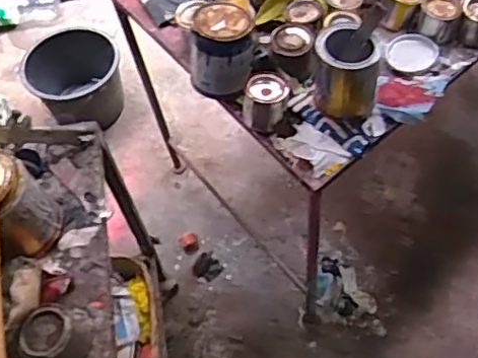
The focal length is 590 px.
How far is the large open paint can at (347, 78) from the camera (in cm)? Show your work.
Edges: (348, 24), (348, 120)
Real span ~ 16.2 cm
Span in pixels = 120 - 24 = 96 px
Distance = focal length * real span / span in pixels = 590 * 16.2 / 96 = 99.6 cm
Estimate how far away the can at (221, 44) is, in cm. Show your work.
Edges: (223, 0), (221, 98)
Real span ~ 16.7 cm
Span in pixels = sqrt((223 - 221)**2 + (98 - 0)**2) = 98 px
Distance = focal length * real span / span in pixels = 590 * 16.7 / 98 = 100.5 cm
